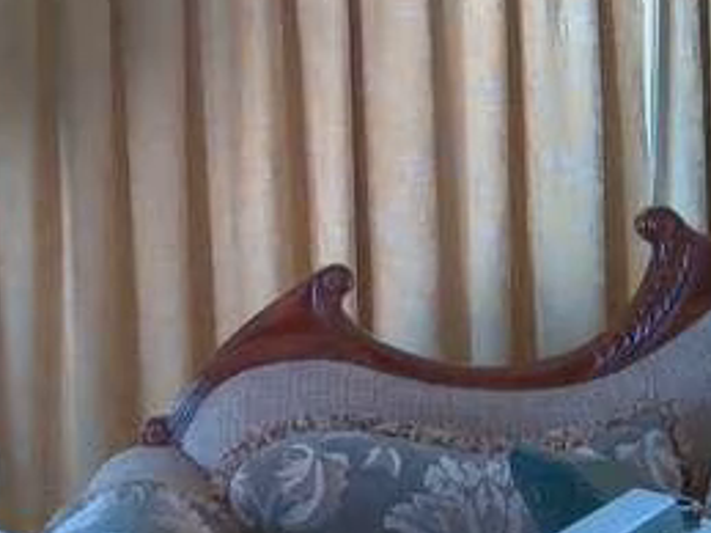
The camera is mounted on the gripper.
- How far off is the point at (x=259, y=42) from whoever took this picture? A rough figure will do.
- ~2.4 metres.
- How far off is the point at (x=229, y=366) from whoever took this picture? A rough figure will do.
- ~1.9 metres.
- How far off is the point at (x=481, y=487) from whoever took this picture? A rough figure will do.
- ~1.7 metres.
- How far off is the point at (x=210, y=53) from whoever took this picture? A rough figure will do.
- ~2.4 metres.
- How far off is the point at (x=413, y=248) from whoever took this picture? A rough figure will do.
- ~2.4 metres.
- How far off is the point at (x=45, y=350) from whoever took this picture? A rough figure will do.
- ~2.4 metres.
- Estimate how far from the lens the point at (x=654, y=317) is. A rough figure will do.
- ~1.9 metres.
